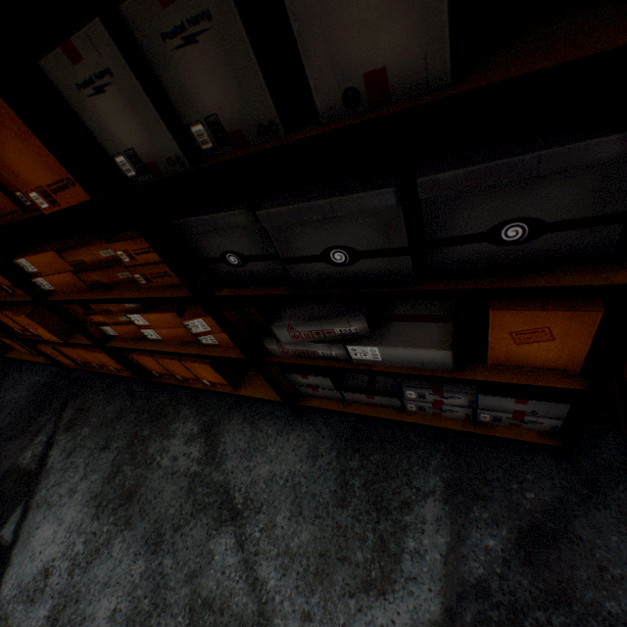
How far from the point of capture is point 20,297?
1.89 m

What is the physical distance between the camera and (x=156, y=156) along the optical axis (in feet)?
2.53

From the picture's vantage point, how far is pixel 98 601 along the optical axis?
1487 millimetres

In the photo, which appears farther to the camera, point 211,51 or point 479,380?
point 479,380

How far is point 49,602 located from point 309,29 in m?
2.54

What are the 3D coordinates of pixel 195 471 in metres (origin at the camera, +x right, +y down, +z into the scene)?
(-0.67, 0.89, 1.77)

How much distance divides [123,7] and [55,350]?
2769 millimetres

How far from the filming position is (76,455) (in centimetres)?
218

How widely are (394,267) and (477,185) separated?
0.26 meters

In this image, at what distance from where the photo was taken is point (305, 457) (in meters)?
1.61

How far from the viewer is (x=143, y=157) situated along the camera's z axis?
785mm

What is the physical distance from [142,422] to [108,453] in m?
0.27

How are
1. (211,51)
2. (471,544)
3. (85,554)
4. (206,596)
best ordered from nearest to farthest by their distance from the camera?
(211,51)
(471,544)
(206,596)
(85,554)

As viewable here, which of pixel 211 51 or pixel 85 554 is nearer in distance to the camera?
pixel 211 51

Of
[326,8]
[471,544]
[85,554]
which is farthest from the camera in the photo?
[85,554]

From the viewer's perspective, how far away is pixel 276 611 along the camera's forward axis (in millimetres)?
1229

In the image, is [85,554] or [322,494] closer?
[322,494]

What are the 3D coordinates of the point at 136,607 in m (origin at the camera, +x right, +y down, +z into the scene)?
(-0.80, 1.33, 1.41)

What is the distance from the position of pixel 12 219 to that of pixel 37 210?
0.17m

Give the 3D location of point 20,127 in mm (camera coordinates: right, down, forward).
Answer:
(-758, -479, 810)

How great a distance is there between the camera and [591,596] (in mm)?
986

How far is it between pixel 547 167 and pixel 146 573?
2147 mm

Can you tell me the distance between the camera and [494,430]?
1.29 metres
